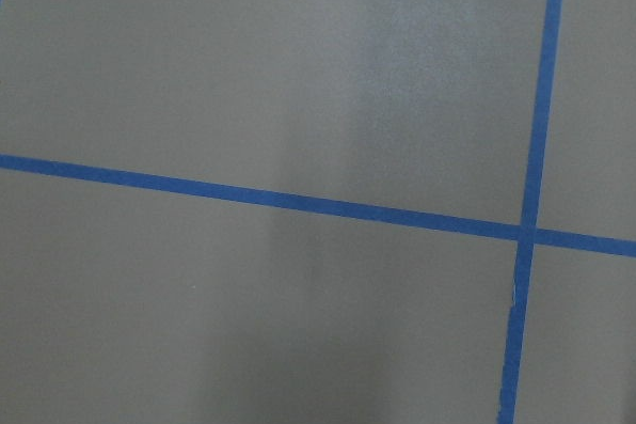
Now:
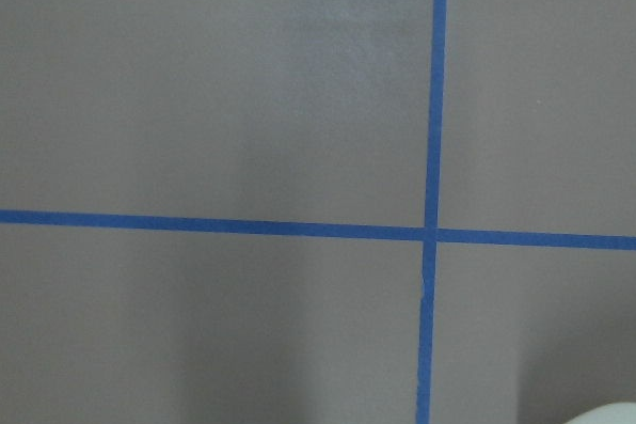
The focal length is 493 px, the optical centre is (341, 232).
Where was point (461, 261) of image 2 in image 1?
[562, 268]
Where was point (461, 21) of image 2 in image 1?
out of view
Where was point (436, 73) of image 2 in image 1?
[547, 53]
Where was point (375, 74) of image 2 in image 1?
[476, 49]
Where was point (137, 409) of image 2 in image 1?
[172, 398]
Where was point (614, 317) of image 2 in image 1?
out of view
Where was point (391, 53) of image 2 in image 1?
[496, 28]
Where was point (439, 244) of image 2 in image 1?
[536, 246]
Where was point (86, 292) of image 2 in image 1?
[134, 260]
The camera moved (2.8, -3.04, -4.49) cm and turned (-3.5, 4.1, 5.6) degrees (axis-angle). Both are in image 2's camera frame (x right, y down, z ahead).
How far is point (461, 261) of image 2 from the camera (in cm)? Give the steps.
In image 1: (562, 268)
Lens distortion: small
Corrected for the turn = (562, 268) rotated by (3.5, -4.1, -5.6) degrees = (522, 218)
Parallax in x = 522 - 461 = 61 px
Pixels from centre = 522 - 341 = 181 px
Depth = (focal length · move right - pixels from centre · move ahead) / parallax = (493 · 2.8 - 181 · (-4.49)) / 61 = (1380.4 - (-812.69)) / 61 = 2193.09 / 61 = 36.0 cm
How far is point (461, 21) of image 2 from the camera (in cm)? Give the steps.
In image 1: out of view, so can't triangulate
Estimated depth ≈ 37.4 cm
